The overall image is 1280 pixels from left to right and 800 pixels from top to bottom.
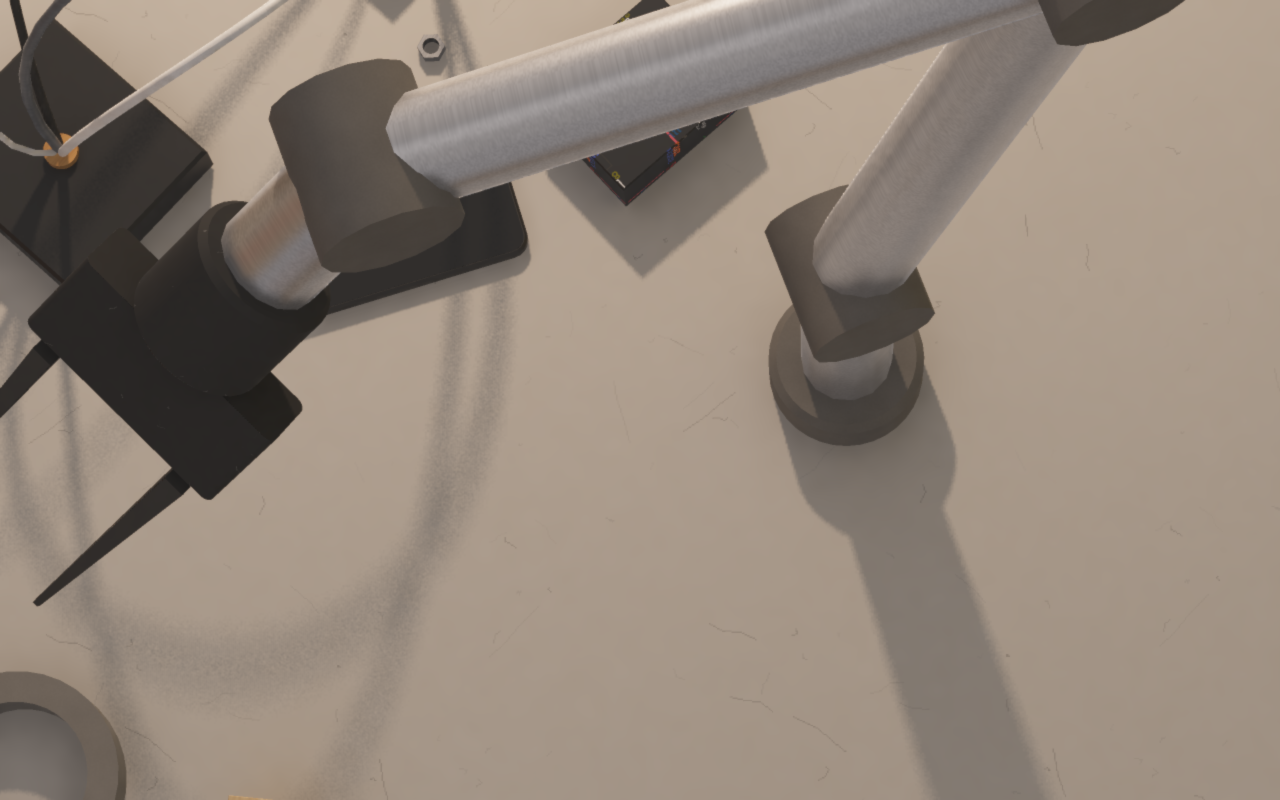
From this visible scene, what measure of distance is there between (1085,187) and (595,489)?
0.301 meters

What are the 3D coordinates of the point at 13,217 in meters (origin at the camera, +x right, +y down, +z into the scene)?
(-0.326, -0.095, 1.994)

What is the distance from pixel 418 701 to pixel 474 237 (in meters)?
0.245

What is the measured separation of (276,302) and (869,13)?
10.89 inches

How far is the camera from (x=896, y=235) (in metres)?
1.690

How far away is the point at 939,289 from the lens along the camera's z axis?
6.527ft

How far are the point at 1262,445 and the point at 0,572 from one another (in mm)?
652

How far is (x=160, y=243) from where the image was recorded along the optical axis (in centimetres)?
201.4

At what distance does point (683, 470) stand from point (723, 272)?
4.24 inches

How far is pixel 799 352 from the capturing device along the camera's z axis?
6.393 ft

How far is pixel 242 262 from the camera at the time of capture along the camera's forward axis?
1.547 m

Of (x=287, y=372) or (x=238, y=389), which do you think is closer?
(x=238, y=389)

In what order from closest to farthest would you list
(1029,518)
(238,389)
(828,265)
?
(238,389) < (828,265) < (1029,518)

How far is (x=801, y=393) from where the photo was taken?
6.376 feet

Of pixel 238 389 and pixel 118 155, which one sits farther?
pixel 118 155

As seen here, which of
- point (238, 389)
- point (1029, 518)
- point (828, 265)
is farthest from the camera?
point (1029, 518)

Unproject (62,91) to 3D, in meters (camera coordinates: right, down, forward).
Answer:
(-0.303, -0.162, 2.009)

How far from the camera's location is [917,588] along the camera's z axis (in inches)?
76.86

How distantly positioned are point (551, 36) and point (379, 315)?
0.176m

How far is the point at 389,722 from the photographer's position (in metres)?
1.948

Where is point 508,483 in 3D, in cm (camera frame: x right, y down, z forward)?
(-6.8, 4.3, 197.5)

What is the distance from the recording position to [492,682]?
1950 millimetres
